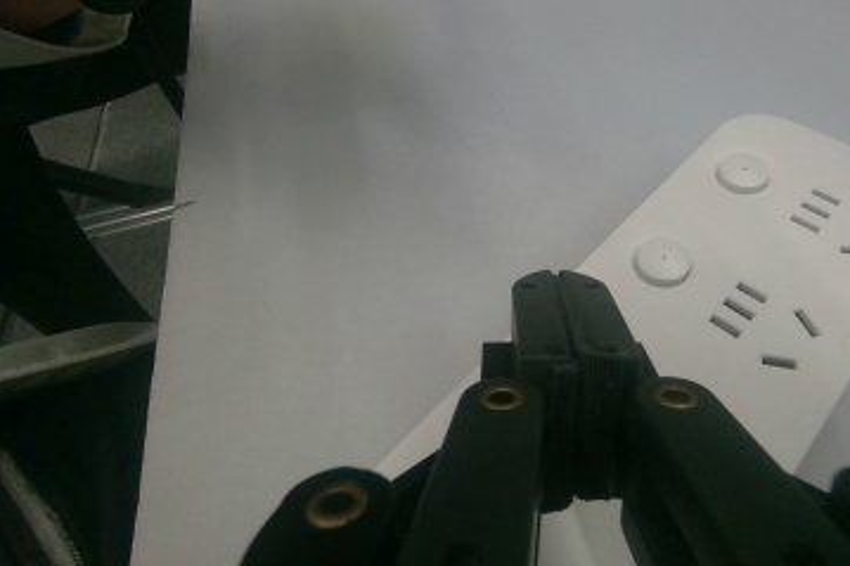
How broad is the round switch? Use centimetres.
Answer: 1.4 cm
What's the distance to the strip from the camera position?
(A) 83.2 cm
(B) 45.3 cm
(C) 24.7 cm
(D) 13.5 cm
Answer: D
